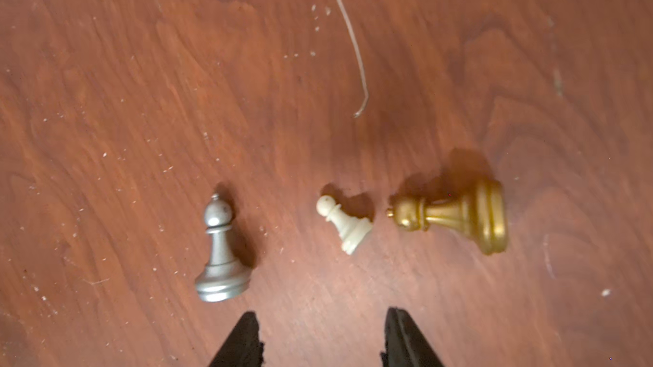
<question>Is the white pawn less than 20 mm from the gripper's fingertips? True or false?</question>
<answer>false</answer>
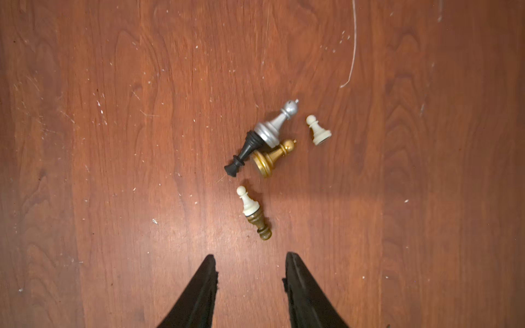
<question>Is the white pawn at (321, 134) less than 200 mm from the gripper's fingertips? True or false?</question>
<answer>true</answer>
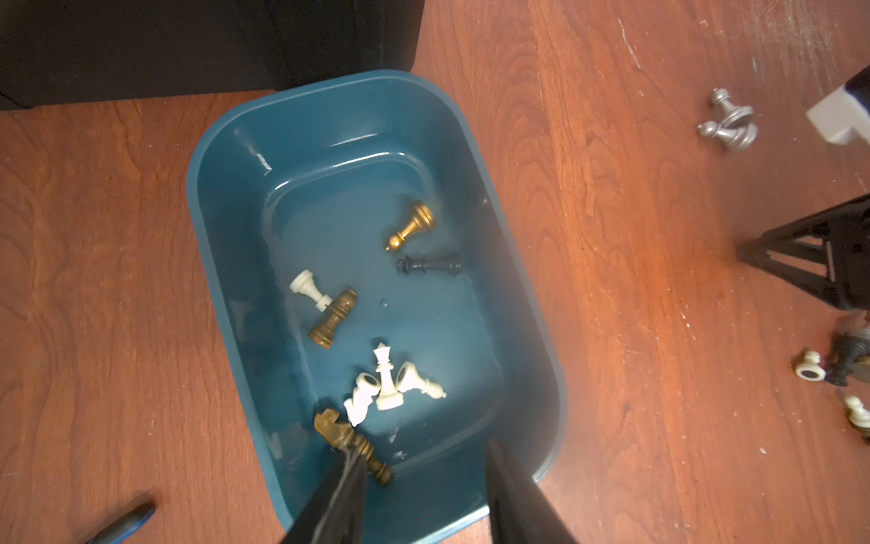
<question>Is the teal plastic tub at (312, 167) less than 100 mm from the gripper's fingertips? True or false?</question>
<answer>false</answer>
